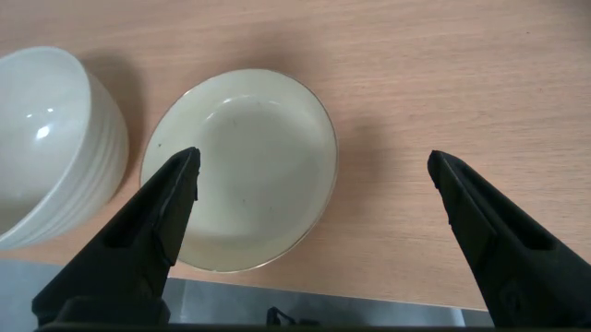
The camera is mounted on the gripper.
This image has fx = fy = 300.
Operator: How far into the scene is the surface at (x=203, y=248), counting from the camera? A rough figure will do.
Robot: Around 22 cm
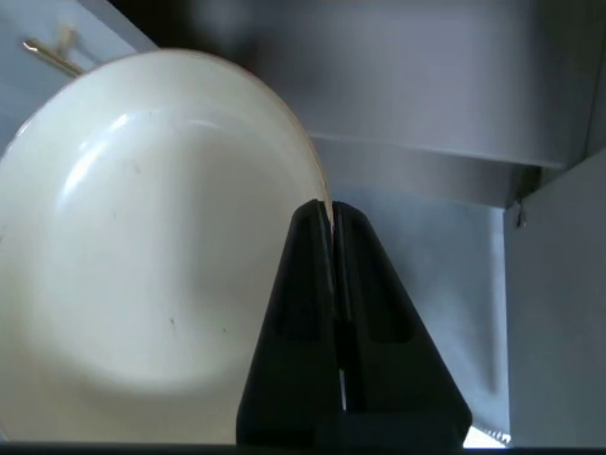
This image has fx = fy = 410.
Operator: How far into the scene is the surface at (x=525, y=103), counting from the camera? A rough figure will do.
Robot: Around 46 cm
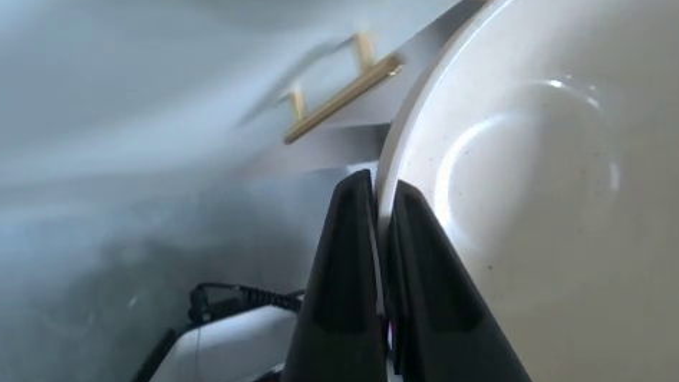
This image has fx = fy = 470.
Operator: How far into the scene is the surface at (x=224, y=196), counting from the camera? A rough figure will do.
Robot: Around 87 cm
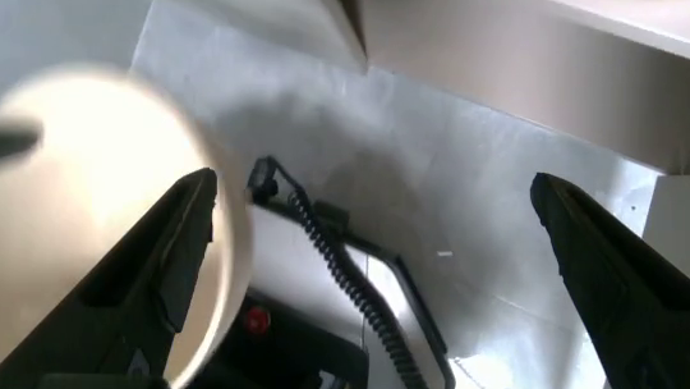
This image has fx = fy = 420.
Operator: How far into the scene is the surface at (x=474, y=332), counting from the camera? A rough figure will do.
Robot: Around 64 cm
